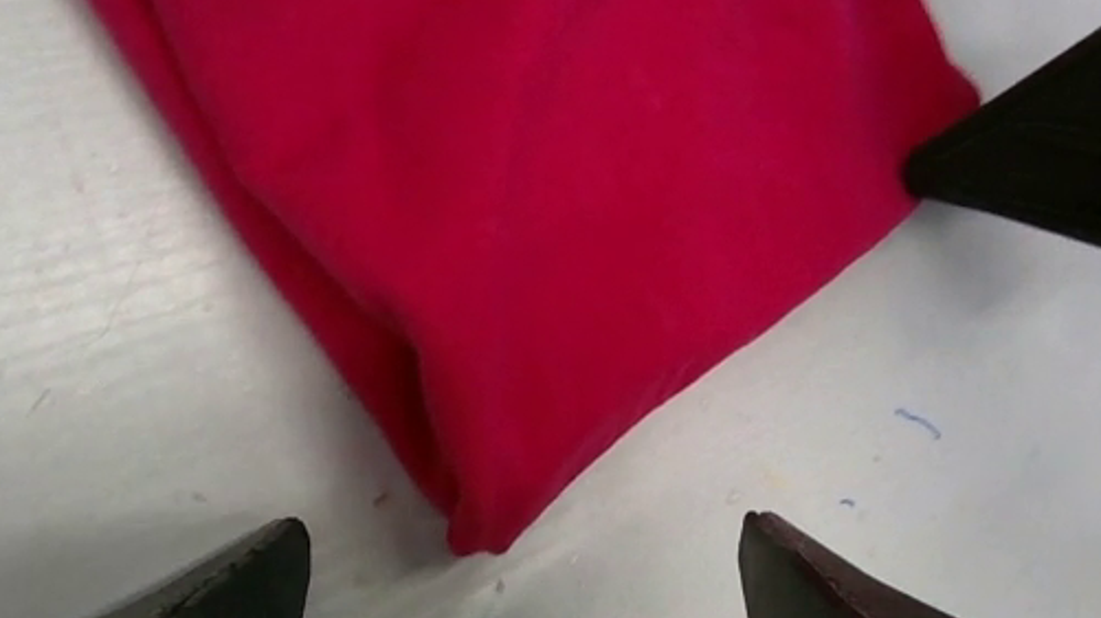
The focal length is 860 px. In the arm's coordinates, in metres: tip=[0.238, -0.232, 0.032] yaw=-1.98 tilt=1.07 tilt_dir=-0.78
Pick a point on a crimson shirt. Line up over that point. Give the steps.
Crimson shirt: pixel (515, 141)
Spot straight below the gripper: (482, 527)
Gap right in the picture ≈ 0.011 m
Gap up in the picture ≈ 0.081 m
Picture right, in the arm's axes = (cos(yaw), sin(yaw)) = (cos(-1.98), sin(-1.98)) = (-0.398, -0.917)
Picture up, in the arm's axes = (-sin(yaw), cos(yaw)) = (0.917, -0.398)
Move = gap right × picture right + gap up × picture up = 0.011 × (-0.398, -0.917) + 0.081 × (0.917, -0.398) = (0.070, -0.042) m
Goal = tip + move = (0.238, -0.232) + (0.070, -0.042) = (0.308, -0.274) m
Length of the move = √(0.070² + (-0.042)²) = 0.082 m
Lined up already (within 0.02 m)? 0.082 ≥ 0.02, so no
